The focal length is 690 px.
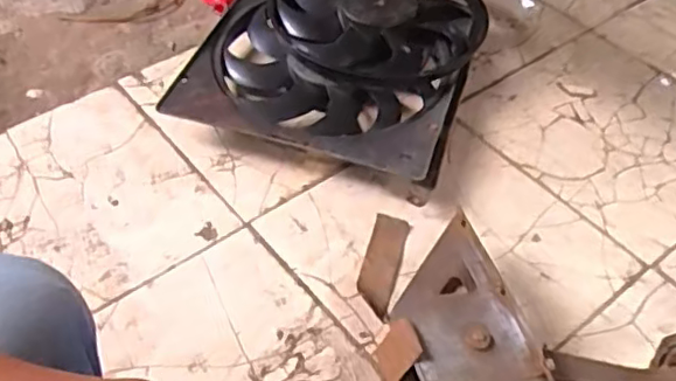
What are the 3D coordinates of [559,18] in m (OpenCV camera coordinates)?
(0.428, -0.332, 1.329)

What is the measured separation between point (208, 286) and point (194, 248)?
2.51 inches

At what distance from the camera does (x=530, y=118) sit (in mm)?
1142

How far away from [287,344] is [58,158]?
0.441 metres

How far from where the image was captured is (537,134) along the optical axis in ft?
3.686

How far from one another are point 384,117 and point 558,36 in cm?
40.4

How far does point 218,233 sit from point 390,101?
0.362 m

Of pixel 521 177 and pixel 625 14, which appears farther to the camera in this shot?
pixel 625 14

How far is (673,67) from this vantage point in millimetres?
1248

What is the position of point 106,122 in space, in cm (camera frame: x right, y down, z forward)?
(-35.7, -10.5, 105.7)

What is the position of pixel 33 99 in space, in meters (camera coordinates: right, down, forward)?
(-0.476, -0.141, 1.068)

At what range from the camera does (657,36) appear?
129.7 cm

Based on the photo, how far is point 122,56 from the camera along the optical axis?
116.0 centimetres

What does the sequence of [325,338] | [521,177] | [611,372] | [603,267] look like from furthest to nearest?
[521,177] → [603,267] → [325,338] → [611,372]

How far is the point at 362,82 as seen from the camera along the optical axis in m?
1.097

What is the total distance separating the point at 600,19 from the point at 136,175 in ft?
3.033

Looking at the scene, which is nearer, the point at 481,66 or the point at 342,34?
the point at 342,34

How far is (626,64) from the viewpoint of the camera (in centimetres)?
124.0

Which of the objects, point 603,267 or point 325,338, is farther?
point 603,267

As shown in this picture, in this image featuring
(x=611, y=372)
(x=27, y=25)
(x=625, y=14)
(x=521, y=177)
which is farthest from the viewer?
(x=625, y=14)

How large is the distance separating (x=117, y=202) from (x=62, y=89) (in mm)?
258

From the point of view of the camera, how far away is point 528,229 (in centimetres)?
99.6

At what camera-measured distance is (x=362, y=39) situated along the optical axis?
1.140 meters
